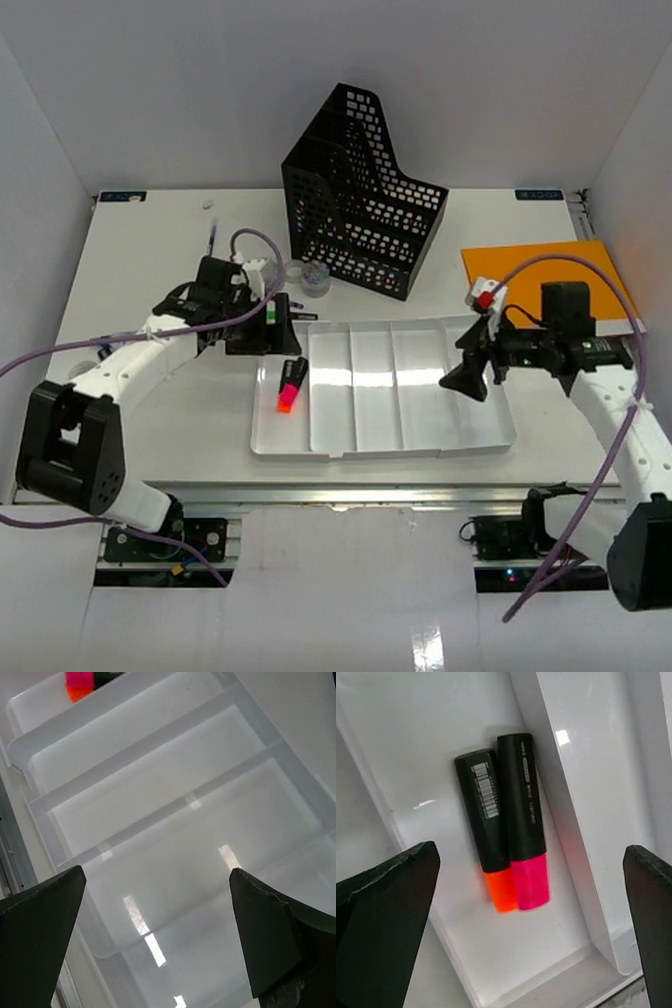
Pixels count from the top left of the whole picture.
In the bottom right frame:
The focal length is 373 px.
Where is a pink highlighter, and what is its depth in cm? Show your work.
Position in the image: (524, 826)
Edge pixels: (512, 735), (534, 908)
Span in pixels = √((534 − 512)² + (908 − 735)²) = 174 px
Real span ≈ 11.1 cm
Depth = focal length × real span ÷ span in pixels = 373 × 11.1 ÷ 174 = 23.8 cm
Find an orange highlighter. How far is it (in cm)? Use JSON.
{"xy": [496, 836], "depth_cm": 22.5}
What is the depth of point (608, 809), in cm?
27.3
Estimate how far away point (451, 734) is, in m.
0.212
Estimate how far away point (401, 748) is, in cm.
20.3
